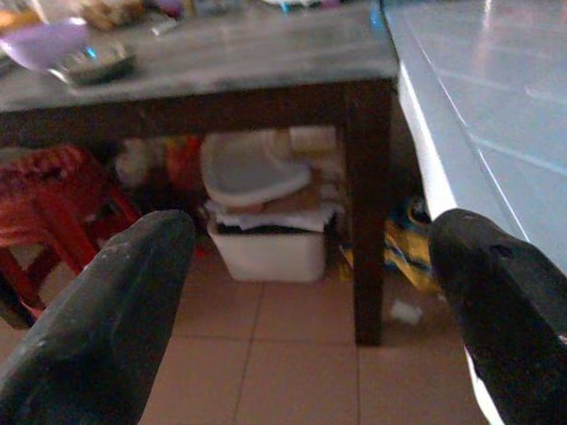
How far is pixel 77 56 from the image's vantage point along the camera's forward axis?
2.056 feet

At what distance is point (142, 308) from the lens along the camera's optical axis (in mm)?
69

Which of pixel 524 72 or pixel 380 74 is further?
pixel 380 74

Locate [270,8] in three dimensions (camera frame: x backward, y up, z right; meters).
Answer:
(-0.834, 0.454, -0.030)

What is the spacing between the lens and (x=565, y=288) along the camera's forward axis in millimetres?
65

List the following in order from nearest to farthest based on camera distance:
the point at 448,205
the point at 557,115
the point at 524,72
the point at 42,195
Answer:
the point at 448,205 < the point at 557,115 < the point at 524,72 < the point at 42,195

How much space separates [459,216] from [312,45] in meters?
0.53

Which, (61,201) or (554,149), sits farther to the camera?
(61,201)

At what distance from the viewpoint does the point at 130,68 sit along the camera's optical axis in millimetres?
593

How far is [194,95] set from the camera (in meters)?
0.53

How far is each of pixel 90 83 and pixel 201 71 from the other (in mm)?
175

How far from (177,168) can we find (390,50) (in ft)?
2.72

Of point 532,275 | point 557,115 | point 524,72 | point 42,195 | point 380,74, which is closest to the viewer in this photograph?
point 532,275

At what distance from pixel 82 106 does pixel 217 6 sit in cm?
49.5

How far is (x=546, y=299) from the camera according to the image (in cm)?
6.3

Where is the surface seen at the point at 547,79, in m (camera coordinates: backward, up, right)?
(-0.357, 0.129, 0.255)

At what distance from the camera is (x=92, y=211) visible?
0.94 metres

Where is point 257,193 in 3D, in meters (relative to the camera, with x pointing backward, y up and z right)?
(-1.006, 0.049, -0.070)

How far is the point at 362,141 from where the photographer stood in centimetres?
55.6

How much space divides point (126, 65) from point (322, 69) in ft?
1.02

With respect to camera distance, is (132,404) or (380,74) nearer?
(132,404)

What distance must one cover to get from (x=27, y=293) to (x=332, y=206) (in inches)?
33.43

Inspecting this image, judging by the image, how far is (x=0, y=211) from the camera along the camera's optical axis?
0.85 m
